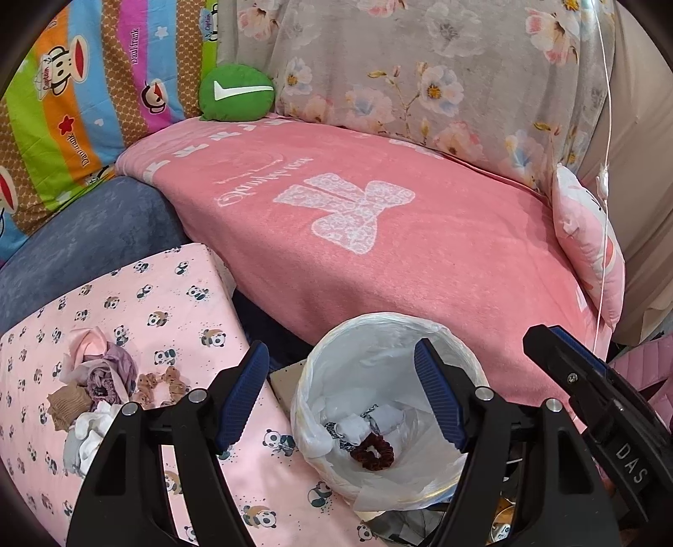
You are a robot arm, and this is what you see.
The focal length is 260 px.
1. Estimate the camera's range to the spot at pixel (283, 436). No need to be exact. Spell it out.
Twenty-three centimetres
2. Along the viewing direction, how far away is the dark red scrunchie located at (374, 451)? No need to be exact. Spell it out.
Forty-one centimetres
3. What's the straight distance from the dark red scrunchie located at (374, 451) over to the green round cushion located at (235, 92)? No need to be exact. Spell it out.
One hundred twenty-nine centimetres
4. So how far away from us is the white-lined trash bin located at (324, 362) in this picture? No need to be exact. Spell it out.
Thirty-two centimetres
